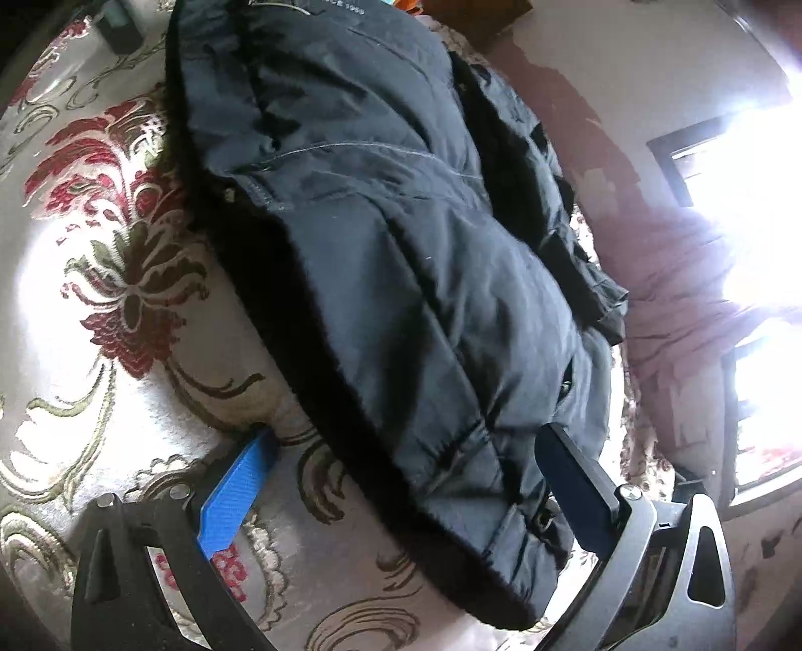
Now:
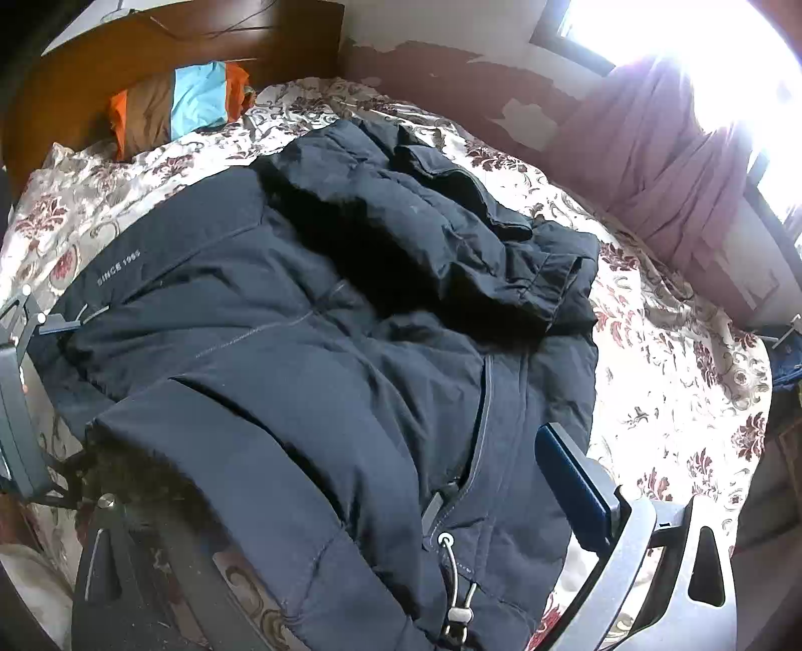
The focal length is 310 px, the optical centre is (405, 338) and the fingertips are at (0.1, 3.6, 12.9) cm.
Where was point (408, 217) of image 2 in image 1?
[548, 180]
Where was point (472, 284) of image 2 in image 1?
[566, 255]
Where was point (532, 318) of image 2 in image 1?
[595, 305]
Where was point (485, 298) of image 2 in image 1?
[573, 268]
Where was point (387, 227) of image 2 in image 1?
[535, 173]
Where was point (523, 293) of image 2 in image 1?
[595, 285]
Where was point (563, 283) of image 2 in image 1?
[615, 300]
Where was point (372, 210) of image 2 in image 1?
[530, 154]
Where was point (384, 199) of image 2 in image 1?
[538, 156]
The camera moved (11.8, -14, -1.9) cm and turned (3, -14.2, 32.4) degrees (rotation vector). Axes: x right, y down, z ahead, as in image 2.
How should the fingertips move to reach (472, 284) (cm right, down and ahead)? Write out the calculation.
Match in image 1: (566, 255)
Lens distortion: too large to triangulate
Depth by eye ~ 29.8 cm
Right of the camera ~ 6.6 cm
Down from the camera ~ -5.3 cm
Offset = (right, down, depth) - fingertips = (6.6, -5.3, 29.8) - (0.1, 3.6, 12.9) = (6.5, -8.9, 16.9) cm
Between the fingers? no
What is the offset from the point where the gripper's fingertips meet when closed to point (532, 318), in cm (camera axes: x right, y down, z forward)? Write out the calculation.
Match in image 1: (595, 305)
Lens distortion: too large to triangulate
Depth by eye ~ 28.0 cm
Right of the camera ~ 12.2 cm
Down from the camera ~ -1.9 cm
Offset = (right, down, depth) - fingertips = (12.2, -1.9, 28.0) - (0.1, 3.6, 12.9) = (12.1, -5.5, 15.1) cm
Between the fingers? no
